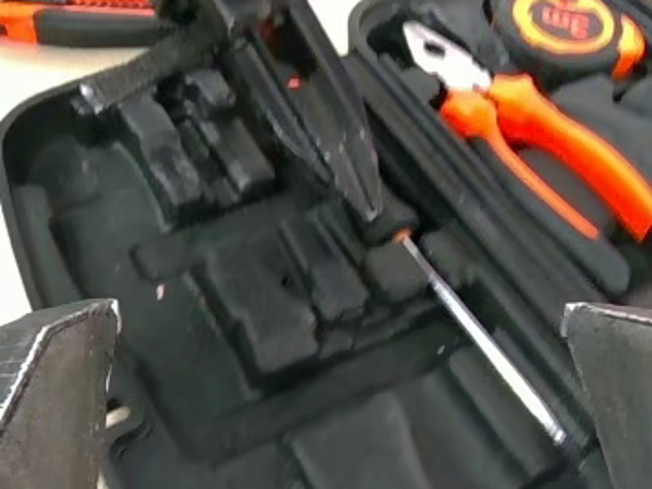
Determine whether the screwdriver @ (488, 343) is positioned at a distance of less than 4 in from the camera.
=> no
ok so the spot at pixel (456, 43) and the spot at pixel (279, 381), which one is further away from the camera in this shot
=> the spot at pixel (456, 43)
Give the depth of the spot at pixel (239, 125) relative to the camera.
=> approx. 11.1 in
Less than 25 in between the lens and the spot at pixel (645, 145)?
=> yes
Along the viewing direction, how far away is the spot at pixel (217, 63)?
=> approx. 11.1 in
